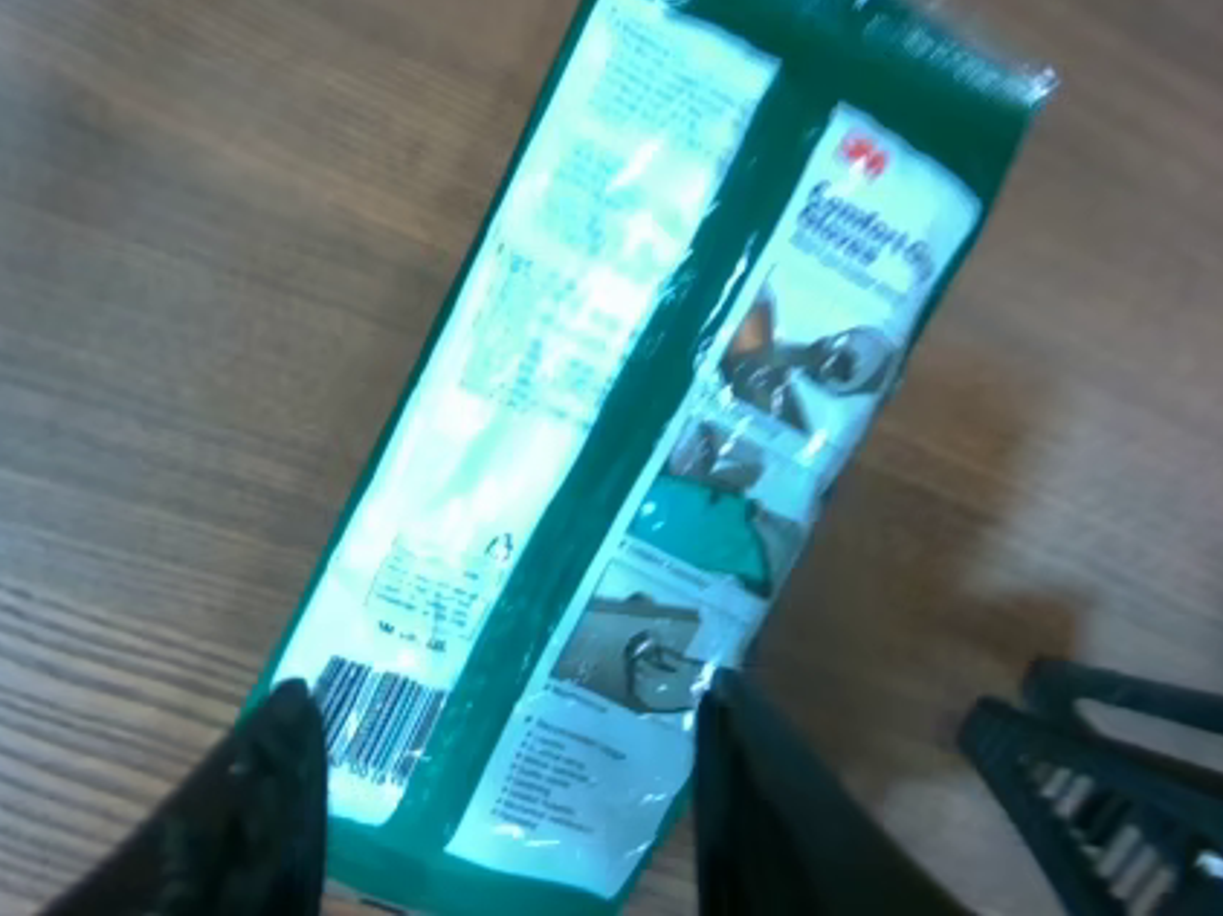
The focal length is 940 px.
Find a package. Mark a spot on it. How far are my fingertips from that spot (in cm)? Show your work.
Where the fingertips would meet: pixel (506, 729), depth ≈ 9.5 cm
Package: pixel (766, 146), depth ≈ 26.1 cm
Forward = object depth - fingertip depth = 26.1 - 9.5 = 16.6 cm
Right of the fingertips ≈ 7.0 cm
Down from the fingertips ≈ -10.3 cm
Distance = sqrt(forward^2 + right^2 + down^2) = sqrt(16.6^2 + 7.0^2 + (-10.3)^2) = 20.8 cm
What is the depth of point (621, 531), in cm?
26.5
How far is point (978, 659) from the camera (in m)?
0.311
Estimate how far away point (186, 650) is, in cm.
25.9
